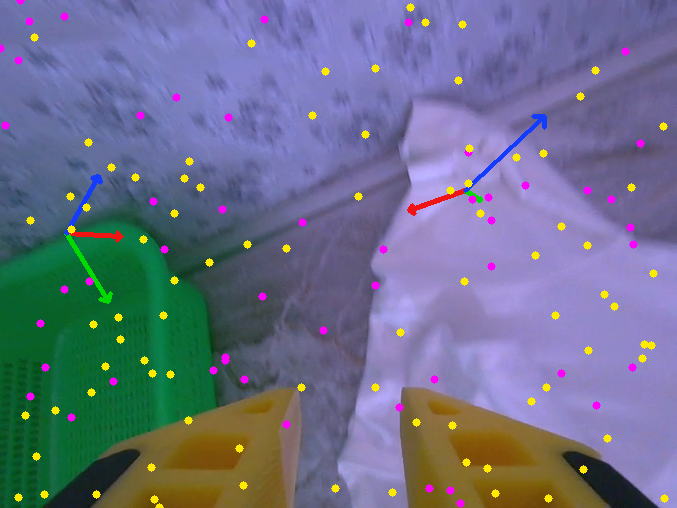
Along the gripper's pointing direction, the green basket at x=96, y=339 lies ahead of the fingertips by 0.270 m.
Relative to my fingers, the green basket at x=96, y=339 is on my left.
